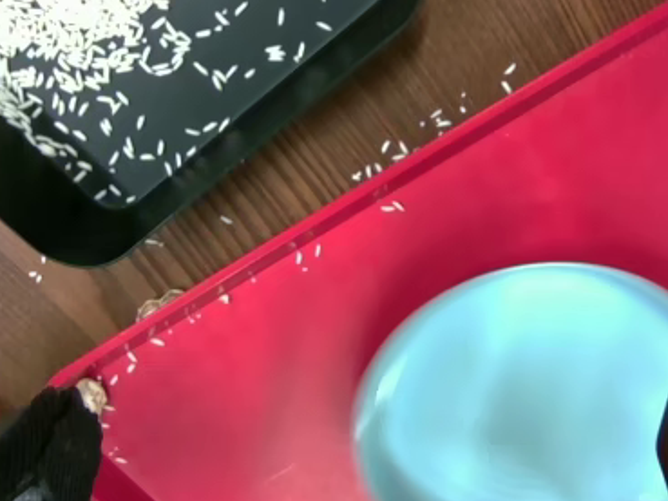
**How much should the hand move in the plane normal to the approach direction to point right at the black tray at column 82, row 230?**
125mm left, 44mm down

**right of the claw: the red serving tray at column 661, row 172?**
yes

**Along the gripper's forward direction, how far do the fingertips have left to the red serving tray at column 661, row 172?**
185mm

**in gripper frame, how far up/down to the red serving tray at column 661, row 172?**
33mm down

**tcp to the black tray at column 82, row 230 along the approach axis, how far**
148mm

